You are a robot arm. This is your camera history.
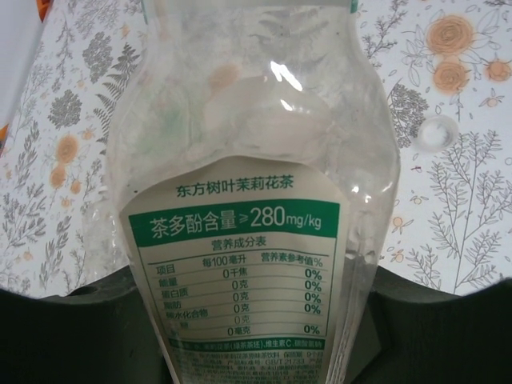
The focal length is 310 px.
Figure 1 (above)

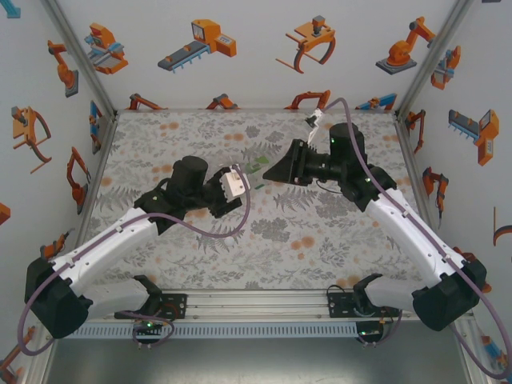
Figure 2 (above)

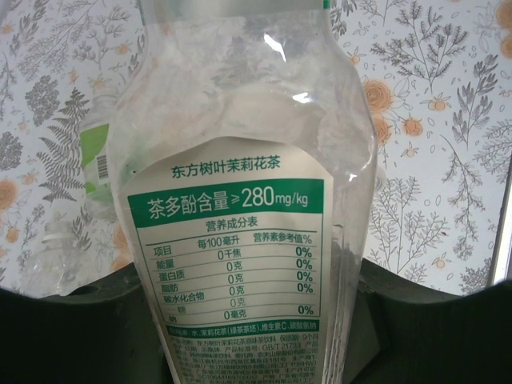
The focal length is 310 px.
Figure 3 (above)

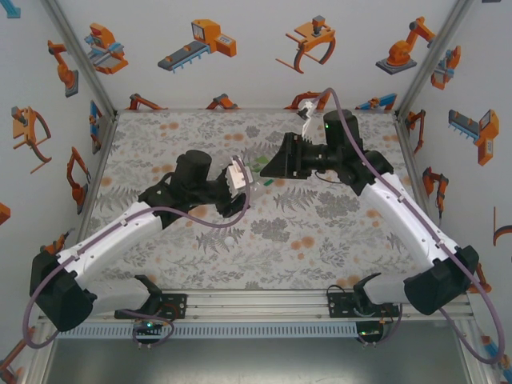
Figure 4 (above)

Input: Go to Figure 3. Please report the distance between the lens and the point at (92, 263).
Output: 14.7 in
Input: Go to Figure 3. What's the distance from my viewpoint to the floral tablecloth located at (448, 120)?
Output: 13.3 in
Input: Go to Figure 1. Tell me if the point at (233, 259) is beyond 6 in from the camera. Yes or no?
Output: no
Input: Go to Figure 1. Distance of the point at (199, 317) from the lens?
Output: 2.8 in
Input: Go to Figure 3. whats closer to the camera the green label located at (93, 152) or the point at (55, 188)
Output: the green label located at (93, 152)
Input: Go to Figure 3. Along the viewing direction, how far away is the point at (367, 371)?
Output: 2.8 in
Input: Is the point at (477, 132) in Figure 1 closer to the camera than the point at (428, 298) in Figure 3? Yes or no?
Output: no
